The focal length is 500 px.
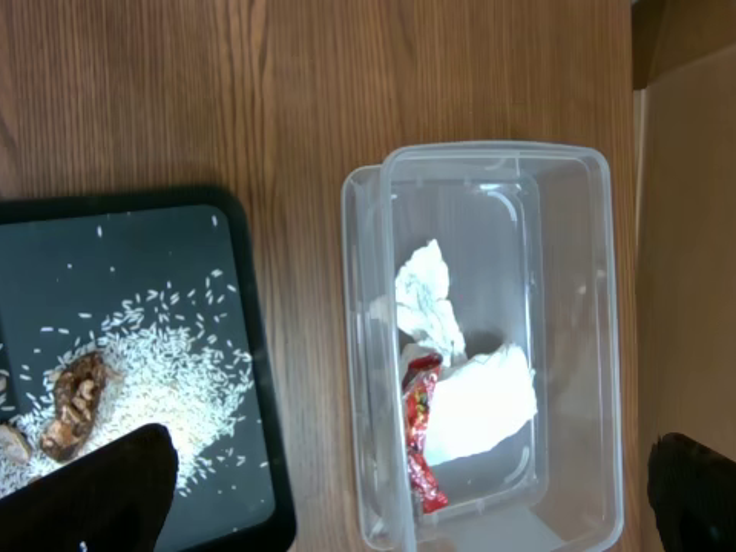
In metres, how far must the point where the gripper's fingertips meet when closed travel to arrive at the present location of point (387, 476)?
0.304

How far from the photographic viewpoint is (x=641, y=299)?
1.783 feet

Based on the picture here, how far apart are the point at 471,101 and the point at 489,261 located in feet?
0.480

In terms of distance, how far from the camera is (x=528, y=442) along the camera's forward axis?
0.473 meters

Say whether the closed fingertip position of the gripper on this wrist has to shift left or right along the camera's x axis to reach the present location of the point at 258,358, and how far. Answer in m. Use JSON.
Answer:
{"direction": "left", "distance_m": 0.091}

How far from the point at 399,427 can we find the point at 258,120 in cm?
24.9

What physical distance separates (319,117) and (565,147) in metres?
0.192

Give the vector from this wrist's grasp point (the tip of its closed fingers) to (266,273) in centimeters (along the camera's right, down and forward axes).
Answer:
(-8.6, -3.6, 29.8)

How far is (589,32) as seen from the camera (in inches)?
19.24

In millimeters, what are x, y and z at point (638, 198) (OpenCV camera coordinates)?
(318, -91, 555)

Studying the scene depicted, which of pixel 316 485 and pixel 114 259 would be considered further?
pixel 316 485

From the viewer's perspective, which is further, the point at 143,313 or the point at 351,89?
the point at 351,89

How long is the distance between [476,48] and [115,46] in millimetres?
290

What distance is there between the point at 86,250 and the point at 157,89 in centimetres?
12.3

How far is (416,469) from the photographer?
1.261ft

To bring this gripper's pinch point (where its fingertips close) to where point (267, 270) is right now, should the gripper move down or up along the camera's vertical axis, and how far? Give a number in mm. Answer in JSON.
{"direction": "up", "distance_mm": 38}

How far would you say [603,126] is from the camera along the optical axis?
498 millimetres

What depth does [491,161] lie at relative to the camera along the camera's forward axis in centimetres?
36.8

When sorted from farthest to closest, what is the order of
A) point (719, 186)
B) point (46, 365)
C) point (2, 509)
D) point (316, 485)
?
point (719, 186), point (316, 485), point (46, 365), point (2, 509)

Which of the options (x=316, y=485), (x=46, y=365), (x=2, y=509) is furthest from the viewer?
(x=316, y=485)

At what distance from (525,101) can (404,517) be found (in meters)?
0.376

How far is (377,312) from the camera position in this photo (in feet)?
1.156

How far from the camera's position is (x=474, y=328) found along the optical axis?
44.7 centimetres

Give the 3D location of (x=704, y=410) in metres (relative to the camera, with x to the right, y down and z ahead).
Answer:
(0.334, 0.134, 0.460)

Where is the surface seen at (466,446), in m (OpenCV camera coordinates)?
(0.085, 0.147, 0.420)

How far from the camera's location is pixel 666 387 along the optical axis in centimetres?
51.2

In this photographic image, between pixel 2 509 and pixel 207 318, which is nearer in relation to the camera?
pixel 2 509
